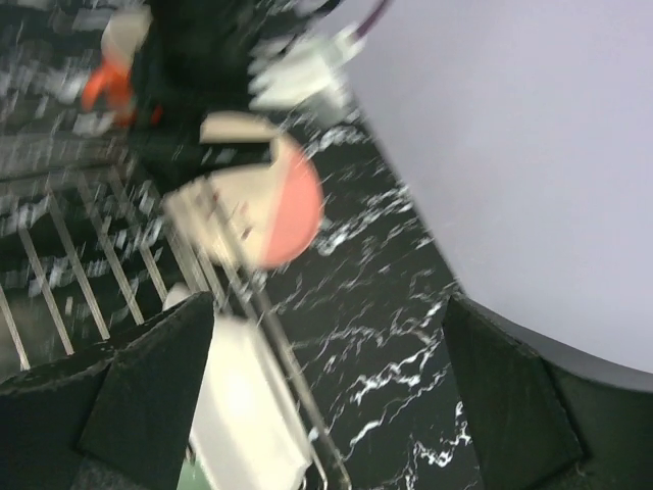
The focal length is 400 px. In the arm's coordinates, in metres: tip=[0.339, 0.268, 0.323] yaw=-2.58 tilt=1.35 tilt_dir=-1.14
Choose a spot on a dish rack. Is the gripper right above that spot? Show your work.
Dish rack: pixel (96, 196)
Spot straight below the gripper: (222, 359)
Gap right in the image ≈ -0.107 m
Gap up in the image ≈ 0.188 m
Image right, in the arm's axes = (cos(yaw), sin(yaw)) = (cos(-2.58), sin(-2.58)) = (-0.846, -0.533)
Image up, in the arm's axes = (-sin(yaw), cos(yaw)) = (0.533, -0.846)
Move = gap right · image right + gap up · image up = -0.107 · (-0.846, -0.533) + 0.188 · (0.533, -0.846) = (0.191, -0.102) m
New position = tip + move = (0.339, 0.268) + (0.191, -0.102) = (0.530, 0.166) m
Length of the move = √(0.191² + (-0.102)²) = 0.217 m
Lined up (within 0.02 m)? 0.217 ≥ 0.02, so no
